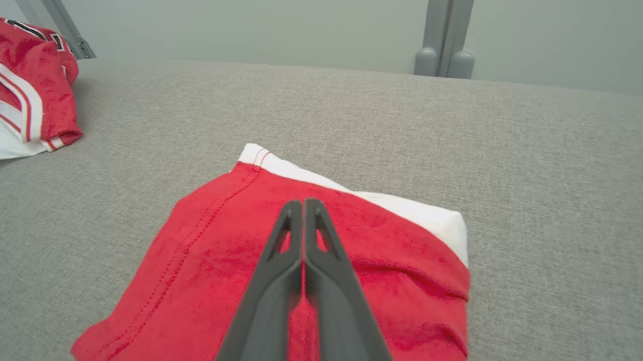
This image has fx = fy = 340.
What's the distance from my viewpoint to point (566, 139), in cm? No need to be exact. The depth is 27cm.
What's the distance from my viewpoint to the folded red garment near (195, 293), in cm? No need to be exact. The depth is 15cm.
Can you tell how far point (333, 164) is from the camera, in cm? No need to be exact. The camera is 27cm from point (333, 164).
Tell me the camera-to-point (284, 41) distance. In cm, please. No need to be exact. I'd estimate 75cm.
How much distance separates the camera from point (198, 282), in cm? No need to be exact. Roughly 15cm from the viewpoint.
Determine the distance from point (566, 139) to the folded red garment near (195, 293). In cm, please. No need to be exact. I'd say 29cm.
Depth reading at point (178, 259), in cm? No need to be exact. Maybe 16cm.
